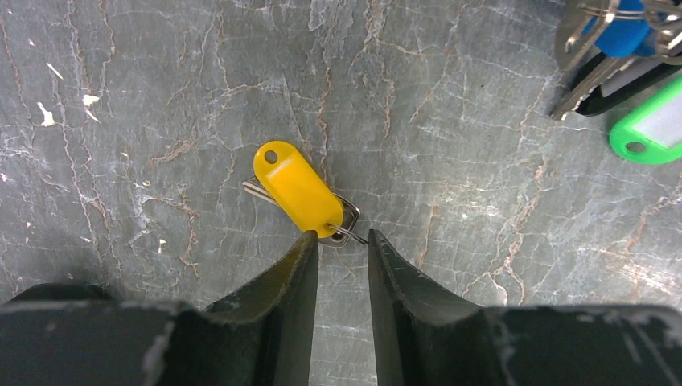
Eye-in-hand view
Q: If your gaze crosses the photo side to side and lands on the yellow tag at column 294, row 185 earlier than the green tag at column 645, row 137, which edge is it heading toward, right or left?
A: right
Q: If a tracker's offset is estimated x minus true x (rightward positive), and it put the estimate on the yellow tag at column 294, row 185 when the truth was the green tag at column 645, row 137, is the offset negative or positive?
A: negative
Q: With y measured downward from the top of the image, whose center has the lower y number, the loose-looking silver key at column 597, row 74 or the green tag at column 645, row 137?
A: the loose-looking silver key
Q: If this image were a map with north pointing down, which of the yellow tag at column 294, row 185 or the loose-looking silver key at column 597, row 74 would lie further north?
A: the yellow tag
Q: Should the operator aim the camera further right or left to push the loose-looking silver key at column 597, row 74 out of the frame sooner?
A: left
